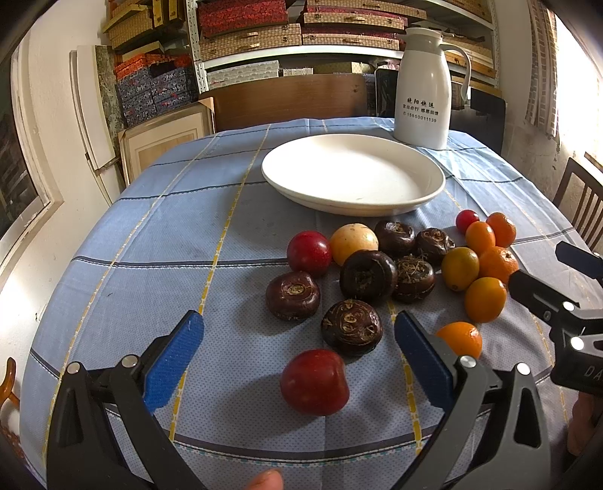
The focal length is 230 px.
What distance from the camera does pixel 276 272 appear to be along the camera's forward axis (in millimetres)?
208

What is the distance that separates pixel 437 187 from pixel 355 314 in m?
0.20

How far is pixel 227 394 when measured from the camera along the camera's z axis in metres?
0.13

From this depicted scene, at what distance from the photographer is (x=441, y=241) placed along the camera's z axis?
0.626 ft

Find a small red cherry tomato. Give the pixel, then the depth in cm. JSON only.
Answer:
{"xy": [467, 220], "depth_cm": 21.3}

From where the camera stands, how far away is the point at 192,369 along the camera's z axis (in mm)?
141

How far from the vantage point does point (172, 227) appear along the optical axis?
10.90 inches

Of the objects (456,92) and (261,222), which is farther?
(456,92)

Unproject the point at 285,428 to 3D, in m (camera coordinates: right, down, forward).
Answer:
(-0.008, 0.110, 0.110)

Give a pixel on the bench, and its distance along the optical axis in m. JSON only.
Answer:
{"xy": [150, 234], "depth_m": 0.271}

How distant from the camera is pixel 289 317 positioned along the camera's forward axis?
0.520ft

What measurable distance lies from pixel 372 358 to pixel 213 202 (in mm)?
280

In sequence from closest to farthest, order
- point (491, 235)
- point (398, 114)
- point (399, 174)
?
point (491, 235)
point (399, 174)
point (398, 114)

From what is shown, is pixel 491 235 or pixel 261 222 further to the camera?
pixel 261 222

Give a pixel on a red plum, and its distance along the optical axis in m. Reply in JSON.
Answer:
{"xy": [314, 382], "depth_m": 0.104}

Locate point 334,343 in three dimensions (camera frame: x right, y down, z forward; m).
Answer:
(0.024, 0.061, 0.140)

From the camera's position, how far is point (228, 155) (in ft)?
1.51

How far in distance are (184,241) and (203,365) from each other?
0.16 meters

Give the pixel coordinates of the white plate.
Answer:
[433,184]

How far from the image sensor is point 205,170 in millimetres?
406

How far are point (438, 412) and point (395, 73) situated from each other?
1.33 m

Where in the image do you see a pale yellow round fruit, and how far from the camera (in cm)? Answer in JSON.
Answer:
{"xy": [352, 242], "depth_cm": 18.8}

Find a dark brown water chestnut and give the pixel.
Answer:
(352, 327)
